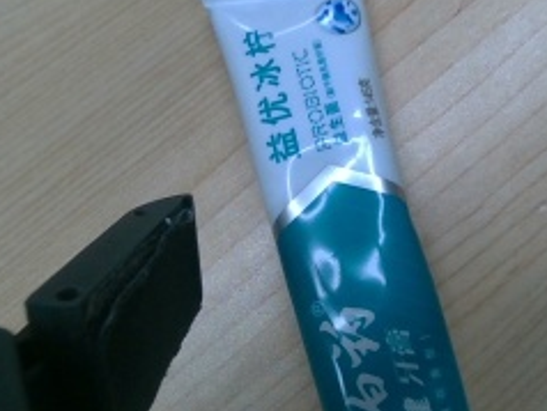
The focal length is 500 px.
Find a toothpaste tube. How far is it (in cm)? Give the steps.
Pixel: (288, 12)
Opposite edges: (276, 239), (406, 207)
Apparent span = sqrt((406 - 276)^2 + (239 - 207)^2) = 134 px
Real span: about 3.3 cm
Distance from the camera = focal length * real span / apparent span = 500 * 3.3 / 134 = 12.3 cm
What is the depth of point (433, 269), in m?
0.134
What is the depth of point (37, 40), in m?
0.159
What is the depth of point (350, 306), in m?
0.114
